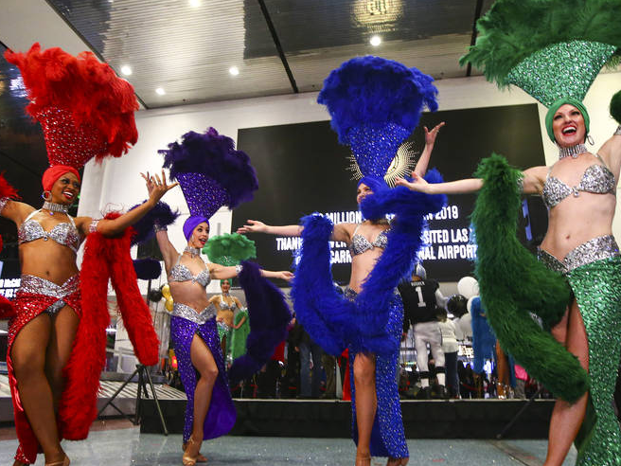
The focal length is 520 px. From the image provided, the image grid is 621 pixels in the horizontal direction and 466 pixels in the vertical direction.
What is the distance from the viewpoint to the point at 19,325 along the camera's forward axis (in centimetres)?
261

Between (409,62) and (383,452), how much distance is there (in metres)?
7.96

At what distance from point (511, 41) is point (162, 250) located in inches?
107

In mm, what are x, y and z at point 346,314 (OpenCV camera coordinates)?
(205, 454, 2854)

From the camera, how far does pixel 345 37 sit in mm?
8716

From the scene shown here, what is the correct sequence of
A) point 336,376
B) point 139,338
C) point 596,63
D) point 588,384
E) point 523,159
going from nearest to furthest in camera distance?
1. point 588,384
2. point 596,63
3. point 139,338
4. point 336,376
5. point 523,159

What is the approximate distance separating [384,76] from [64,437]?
269cm

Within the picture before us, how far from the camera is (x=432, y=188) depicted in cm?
237

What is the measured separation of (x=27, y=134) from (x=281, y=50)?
5604mm

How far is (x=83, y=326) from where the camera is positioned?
8.99 ft

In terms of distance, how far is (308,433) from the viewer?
5857 mm

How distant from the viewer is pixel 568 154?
2317mm

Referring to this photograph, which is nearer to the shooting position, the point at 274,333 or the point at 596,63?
the point at 596,63

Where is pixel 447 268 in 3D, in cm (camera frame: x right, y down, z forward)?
(226, 59, 845)

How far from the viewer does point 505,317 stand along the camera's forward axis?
2.05 metres

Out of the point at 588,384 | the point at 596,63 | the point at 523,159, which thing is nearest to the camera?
the point at 588,384

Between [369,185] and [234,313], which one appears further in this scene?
[234,313]

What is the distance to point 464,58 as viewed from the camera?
8.73ft

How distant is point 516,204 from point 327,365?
19.8 feet

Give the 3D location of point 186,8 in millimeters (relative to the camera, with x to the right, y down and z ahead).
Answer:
(-1926, -3496, 8214)

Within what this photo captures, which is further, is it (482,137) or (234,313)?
(482,137)

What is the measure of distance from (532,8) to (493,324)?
60.8 inches

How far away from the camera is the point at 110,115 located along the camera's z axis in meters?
3.04
